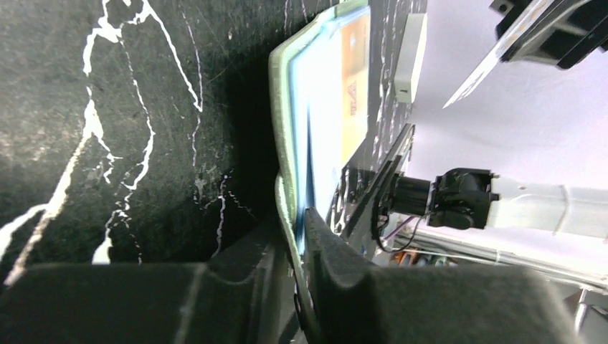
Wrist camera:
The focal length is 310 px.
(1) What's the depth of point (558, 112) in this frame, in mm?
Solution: 600 mm
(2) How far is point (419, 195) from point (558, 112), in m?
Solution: 0.380 m
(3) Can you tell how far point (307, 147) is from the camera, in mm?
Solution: 125 mm
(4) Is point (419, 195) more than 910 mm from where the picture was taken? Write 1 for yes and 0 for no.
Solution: 0
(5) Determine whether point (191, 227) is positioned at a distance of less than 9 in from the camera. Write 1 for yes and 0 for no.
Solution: 1
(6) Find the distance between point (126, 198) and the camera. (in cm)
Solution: 7.5 cm
